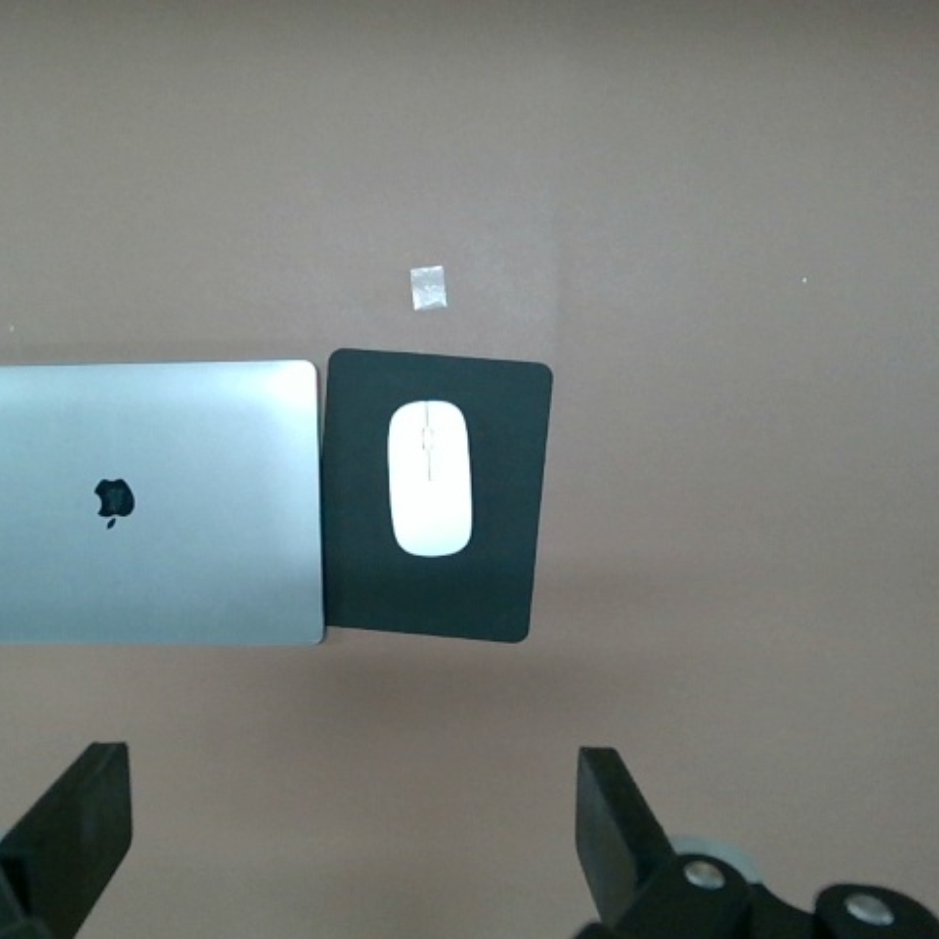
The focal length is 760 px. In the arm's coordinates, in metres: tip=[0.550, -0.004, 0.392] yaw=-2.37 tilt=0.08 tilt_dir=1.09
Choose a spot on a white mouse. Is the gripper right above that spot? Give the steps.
White mouse: pixel (429, 450)
Spot straight below the gripper: (429, 502)
Gap right in the image ≈ 0.001 m
Gap up in the image ≈ 0.038 m
Image right, in the arm's axes = (cos(yaw), sin(yaw)) = (cos(-2.37), sin(-2.37)) = (-0.717, -0.697)
Image up, in the arm's axes = (-sin(yaw), cos(yaw)) = (0.697, -0.717)
Move = gap right × image right + gap up × image up = 0.001 × (-0.717, -0.697) + 0.038 × (0.697, -0.717) = (0.026, -0.028) m
New position = tip + move = (0.550, -0.004) + (0.026, -0.028) = (0.576, -0.032) m
Length of the move = √(0.026² + (-0.028)²) = 0.038 m
Lined up (within 0.02 m)? 0.038 ≥ 0.02, so no
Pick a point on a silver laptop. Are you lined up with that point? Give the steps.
Silver laptop: pixel (116, 503)
Spot straight below the gripper: (429, 502)
Gap right in the image ≈ -0.231 m
Gap up in the image ≈ 0.002 m
Image right, in the arm's axes = (cos(yaw), sin(yaw)) = (cos(-2.37), sin(-2.37)) = (-0.717, -0.697)
Image up, in the arm's axes = (-sin(yaw), cos(yaw)) = (0.697, -0.717)
Move = gap right × image right + gap up × image up = -0.231 × (-0.717, -0.697) + 0.002 × (0.697, -0.717) = (0.167, 0.160) m
New position = tip + move = (0.550, -0.004) + (0.167, 0.160) = (0.717, 0.156) m
Length of the move = √(0.167² + 0.160²) = 0.231 m
Lined up (within 0.02 m)? 0.231 ≥ 0.02, so no
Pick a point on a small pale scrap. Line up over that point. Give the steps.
Small pale scrap: pixel (425, 278)
Spot straight below the gripper: (429, 502)
Gap right in the image ≈ 0.000 m
Gap up in the image ≈ 0.161 m
Image right, in the arm's axes = (cos(yaw), sin(yaw)) = (cos(-2.37), sin(-2.37)) = (-0.717, -0.697)
Image up, in the arm's axes = (-sin(yaw), cos(yaw)) = (0.697, -0.717)
Move = gap right × image right + gap up × image up = 0.000 × (-0.717, -0.697) + 0.161 × (0.697, -0.717) = (0.112, -0.115) m
New position = tip + move = (0.550, -0.004) + (0.112, -0.115) = (0.662, -0.119) m
Length of the move = √(0.112² + (-0.115)²) = 0.161 m
Already lined up (within 0.02 m)? 0.161 ≥ 0.02, so no
